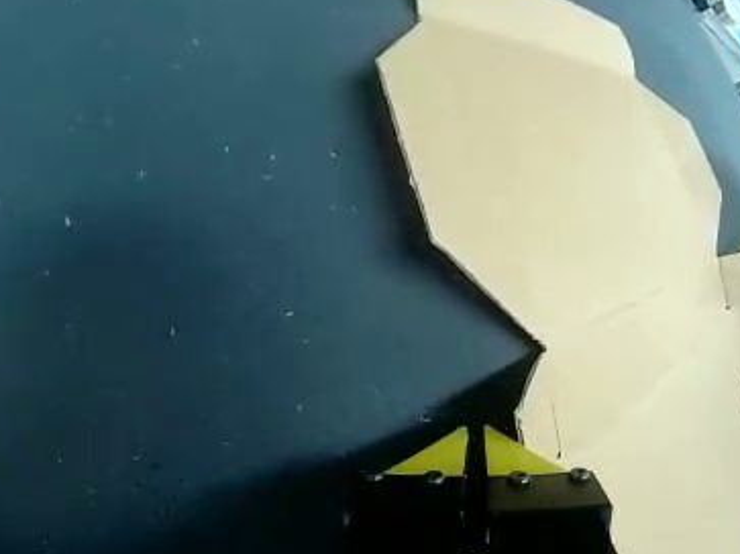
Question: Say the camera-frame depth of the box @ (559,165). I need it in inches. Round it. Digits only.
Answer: 6

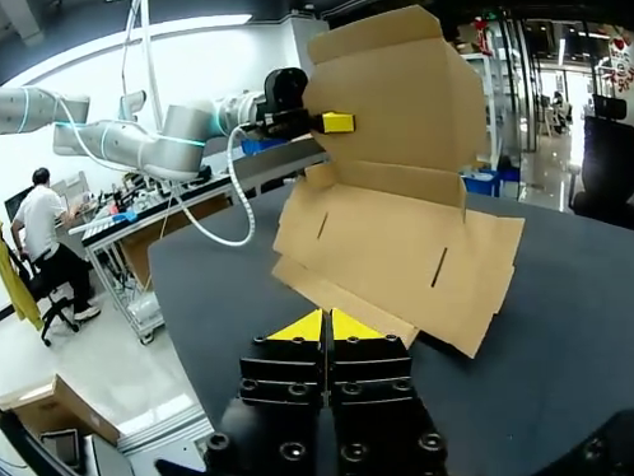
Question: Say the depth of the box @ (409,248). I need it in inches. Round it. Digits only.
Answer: 12

